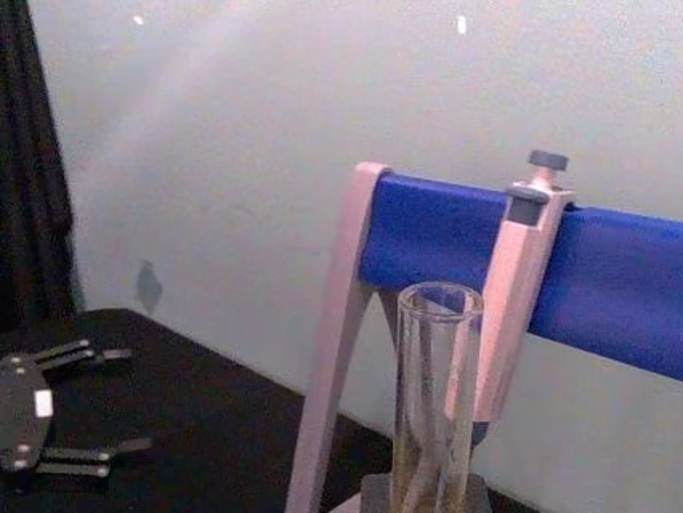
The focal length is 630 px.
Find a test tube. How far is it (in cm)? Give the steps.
Pixel: (432, 502)
Opposite edges: (393, 450), (468, 453)
Size in pixels = sqrt((468 - 393)^2 + (453 - 450)^2) = 75 px
Physical size: about 1.5 cm
Distance from the camera = focal length * physical size / size in pixels = 630 * 1.5 / 75 = 12.6 cm
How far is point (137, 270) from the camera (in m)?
0.860
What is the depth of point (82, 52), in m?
0.812
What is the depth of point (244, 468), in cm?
54.3
